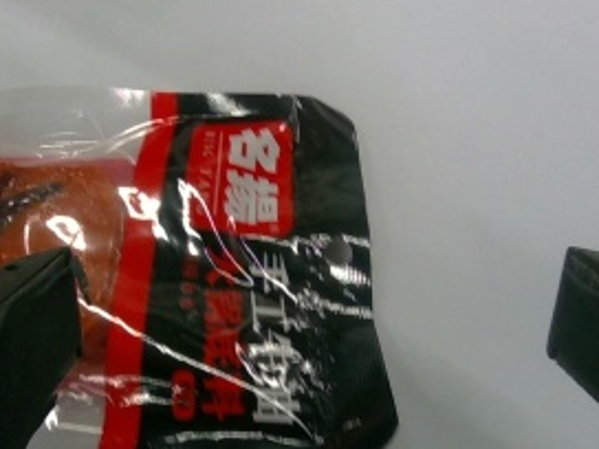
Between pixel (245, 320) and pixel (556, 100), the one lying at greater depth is pixel (556, 100).
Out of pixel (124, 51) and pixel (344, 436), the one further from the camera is pixel (124, 51).
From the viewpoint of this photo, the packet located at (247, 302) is 12.2 centimeters away.
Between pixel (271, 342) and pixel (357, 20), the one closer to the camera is pixel (271, 342).
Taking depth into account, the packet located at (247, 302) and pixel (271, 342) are 1.2 centimeters apart.
